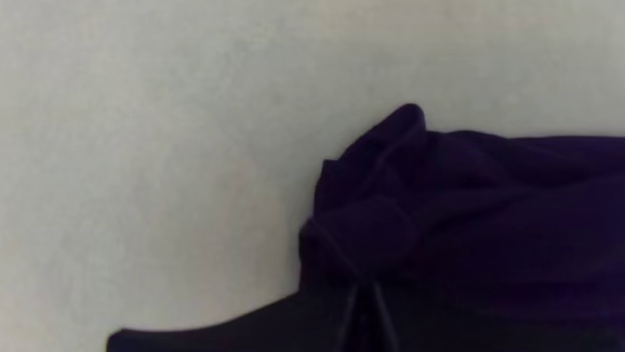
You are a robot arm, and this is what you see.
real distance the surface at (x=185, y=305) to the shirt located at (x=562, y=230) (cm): 16
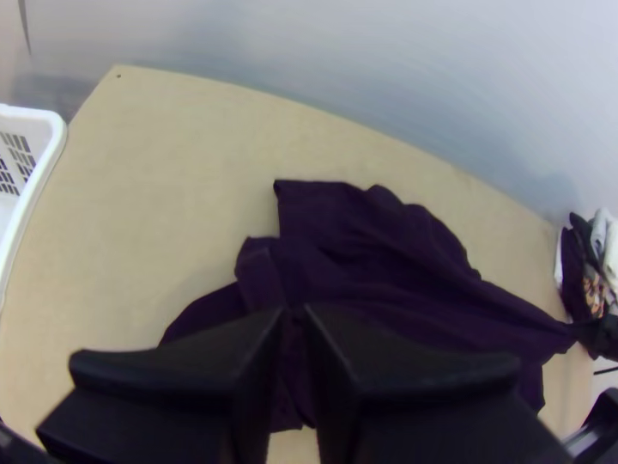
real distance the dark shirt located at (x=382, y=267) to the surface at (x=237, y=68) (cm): 43
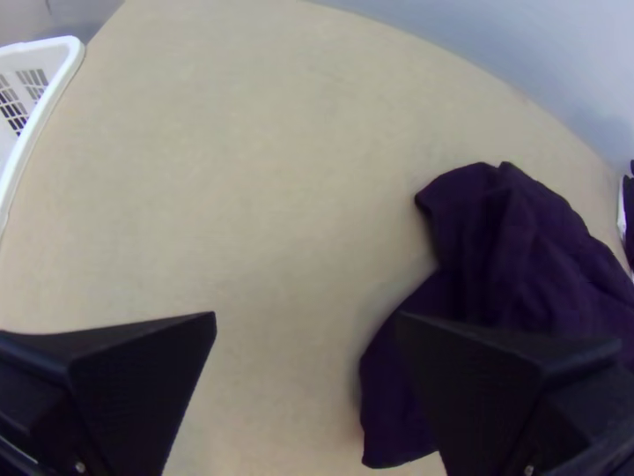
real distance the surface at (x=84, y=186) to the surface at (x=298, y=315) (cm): 21
